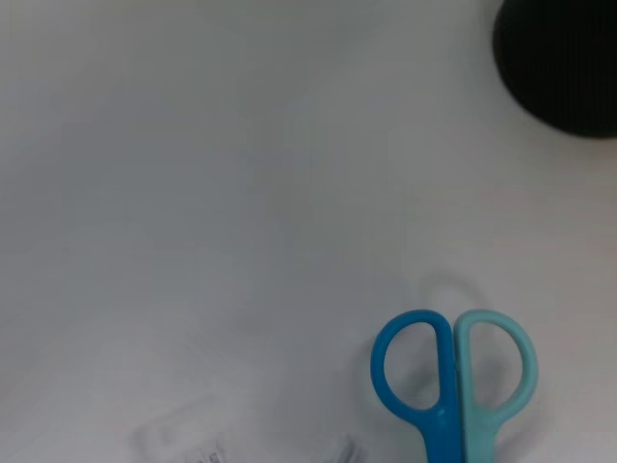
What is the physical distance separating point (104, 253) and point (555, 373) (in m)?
0.172

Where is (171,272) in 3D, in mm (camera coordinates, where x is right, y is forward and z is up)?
(-54, 218, -15)

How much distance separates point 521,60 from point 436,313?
111 mm

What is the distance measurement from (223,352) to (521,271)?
0.116 m

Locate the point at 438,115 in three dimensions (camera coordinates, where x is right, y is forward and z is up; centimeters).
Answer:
(5.0, 24.0, 4.8)

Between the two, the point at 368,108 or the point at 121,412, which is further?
the point at 368,108

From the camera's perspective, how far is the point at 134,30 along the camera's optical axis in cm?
24.2

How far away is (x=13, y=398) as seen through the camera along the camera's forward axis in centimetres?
20.4

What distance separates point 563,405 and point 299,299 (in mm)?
102

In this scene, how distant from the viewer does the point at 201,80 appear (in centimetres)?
23.8

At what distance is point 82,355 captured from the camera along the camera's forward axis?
20.9cm

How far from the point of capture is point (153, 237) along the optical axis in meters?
0.221

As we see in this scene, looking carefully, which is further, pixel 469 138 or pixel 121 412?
pixel 469 138

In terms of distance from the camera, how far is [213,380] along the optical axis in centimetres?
20.8

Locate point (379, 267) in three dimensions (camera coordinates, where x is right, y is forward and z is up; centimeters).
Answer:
(2.5, 22.2, -1.3)

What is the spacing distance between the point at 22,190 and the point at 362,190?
13.0cm

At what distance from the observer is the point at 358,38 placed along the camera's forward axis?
0.809 feet

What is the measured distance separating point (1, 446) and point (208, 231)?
101 mm

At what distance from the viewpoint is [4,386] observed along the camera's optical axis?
0.205 metres

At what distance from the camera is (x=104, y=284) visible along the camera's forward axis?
0.216 meters
